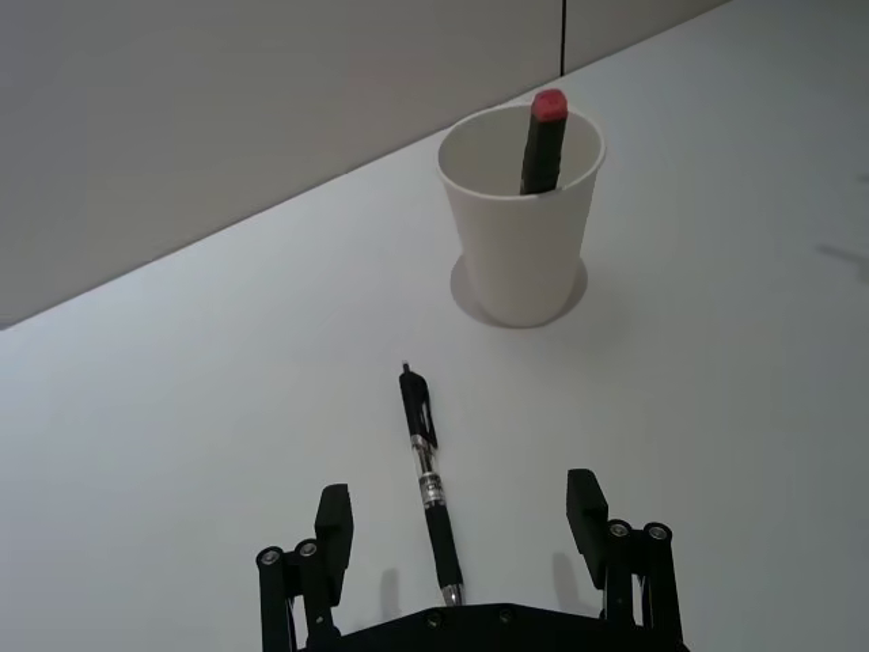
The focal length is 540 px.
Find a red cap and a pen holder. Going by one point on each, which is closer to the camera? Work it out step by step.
Red cap: at (549, 105), depth ≈ 21.1 cm
Pen holder: at (522, 231), depth ≈ 26.7 cm
Comparison: 21.1 < 26.7
Closer: red cap
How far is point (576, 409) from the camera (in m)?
0.300
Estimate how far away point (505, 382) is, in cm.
31.5
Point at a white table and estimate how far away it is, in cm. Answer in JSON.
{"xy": [162, 448], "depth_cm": 30.8}
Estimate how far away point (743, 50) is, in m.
0.540
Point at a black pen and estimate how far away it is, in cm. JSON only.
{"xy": [428, 485], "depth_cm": 27.0}
